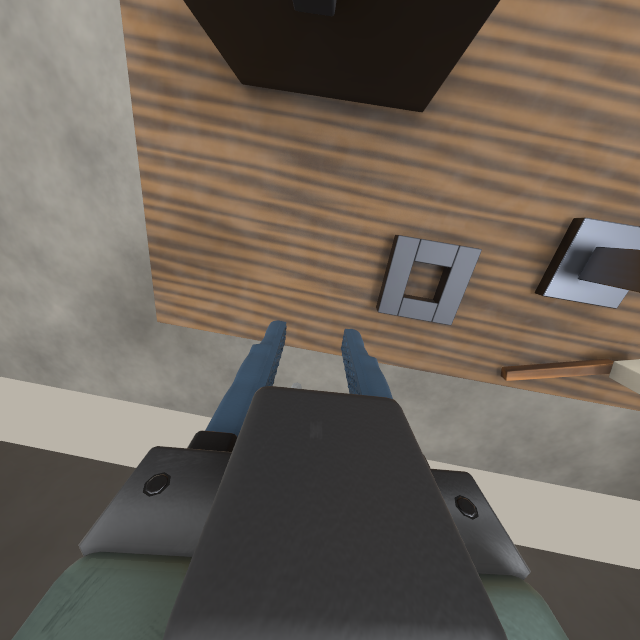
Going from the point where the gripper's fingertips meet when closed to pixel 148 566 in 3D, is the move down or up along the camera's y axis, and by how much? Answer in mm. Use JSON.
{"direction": "down", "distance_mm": 28}

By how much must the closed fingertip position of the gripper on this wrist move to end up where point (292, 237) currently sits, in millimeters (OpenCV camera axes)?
(-43, -153, 233)

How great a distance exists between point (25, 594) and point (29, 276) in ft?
5.626

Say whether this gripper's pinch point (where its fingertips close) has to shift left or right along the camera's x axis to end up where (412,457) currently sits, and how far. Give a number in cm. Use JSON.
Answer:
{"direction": "right", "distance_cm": 1.9}

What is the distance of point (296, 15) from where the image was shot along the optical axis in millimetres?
204

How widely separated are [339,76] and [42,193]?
1.694 m

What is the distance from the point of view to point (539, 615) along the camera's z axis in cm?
3.7

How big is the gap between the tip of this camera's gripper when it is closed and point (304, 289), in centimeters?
27.4

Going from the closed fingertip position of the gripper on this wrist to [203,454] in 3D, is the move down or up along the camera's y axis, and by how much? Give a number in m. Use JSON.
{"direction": "down", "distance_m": 0.021}

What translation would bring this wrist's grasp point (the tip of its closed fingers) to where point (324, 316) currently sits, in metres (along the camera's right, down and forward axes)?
(0.013, -0.018, 0.281)

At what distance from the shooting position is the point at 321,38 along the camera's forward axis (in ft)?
0.737

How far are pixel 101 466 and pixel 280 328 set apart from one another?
2691 millimetres

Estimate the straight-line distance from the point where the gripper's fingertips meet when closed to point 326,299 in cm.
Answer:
27.3

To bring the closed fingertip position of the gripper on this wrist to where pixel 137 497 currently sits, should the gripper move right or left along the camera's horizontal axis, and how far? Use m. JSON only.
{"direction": "left", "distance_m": 0.032}

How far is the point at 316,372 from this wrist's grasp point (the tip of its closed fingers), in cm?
126.8

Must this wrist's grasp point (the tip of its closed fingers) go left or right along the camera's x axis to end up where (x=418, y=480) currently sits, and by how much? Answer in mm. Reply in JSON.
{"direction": "right", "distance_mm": 18}

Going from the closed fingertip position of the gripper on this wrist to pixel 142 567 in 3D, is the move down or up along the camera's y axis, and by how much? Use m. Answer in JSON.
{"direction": "down", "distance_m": 0.028}

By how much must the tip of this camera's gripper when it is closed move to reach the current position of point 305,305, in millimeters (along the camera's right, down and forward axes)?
(-24, -39, 276)

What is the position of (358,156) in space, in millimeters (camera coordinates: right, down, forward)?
(58, -246, 350)

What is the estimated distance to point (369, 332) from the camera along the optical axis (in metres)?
0.453
